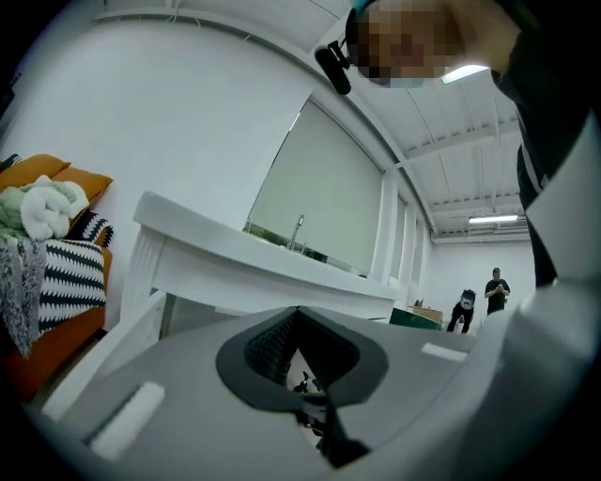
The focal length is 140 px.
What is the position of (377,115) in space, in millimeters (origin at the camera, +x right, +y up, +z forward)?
(987, 1503, 1274)

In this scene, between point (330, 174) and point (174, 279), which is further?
point (330, 174)

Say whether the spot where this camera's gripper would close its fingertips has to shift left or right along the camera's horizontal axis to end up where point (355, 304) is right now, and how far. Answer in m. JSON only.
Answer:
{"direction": "right", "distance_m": 0.192}

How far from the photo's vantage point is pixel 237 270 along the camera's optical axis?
0.245 meters

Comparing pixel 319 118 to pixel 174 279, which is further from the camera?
pixel 319 118

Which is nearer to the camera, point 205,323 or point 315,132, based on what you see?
point 205,323

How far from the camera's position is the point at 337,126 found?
4.356 ft

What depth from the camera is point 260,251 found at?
0.234 m

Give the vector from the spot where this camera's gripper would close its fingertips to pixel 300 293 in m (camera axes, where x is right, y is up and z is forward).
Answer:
(0.002, -0.079, 0.209)

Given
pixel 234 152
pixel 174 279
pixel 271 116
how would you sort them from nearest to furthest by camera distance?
1. pixel 174 279
2. pixel 234 152
3. pixel 271 116

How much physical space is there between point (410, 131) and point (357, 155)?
101.3 centimetres

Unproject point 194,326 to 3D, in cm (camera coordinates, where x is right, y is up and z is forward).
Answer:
(-50.7, -44.6, 54.6)

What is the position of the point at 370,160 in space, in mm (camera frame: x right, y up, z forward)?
(1004, 1051, 1661)

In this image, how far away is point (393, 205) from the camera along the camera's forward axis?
5.683 feet

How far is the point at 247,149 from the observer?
696mm

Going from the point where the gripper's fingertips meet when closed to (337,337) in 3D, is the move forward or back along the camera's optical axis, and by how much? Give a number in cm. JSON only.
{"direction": "back", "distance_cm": 4.4}

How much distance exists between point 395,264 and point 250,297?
8.489ft

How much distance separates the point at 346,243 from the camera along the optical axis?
4.463 feet

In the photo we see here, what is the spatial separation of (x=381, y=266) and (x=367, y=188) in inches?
38.60

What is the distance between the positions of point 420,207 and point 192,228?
12.222 ft

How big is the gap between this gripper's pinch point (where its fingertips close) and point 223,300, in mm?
198

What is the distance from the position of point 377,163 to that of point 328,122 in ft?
3.376

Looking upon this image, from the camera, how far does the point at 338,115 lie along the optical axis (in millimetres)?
1356

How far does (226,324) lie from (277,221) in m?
0.918

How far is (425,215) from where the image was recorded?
106.45 inches

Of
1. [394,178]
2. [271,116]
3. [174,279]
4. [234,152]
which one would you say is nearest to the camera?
[174,279]

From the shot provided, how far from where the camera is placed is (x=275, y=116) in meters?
0.778
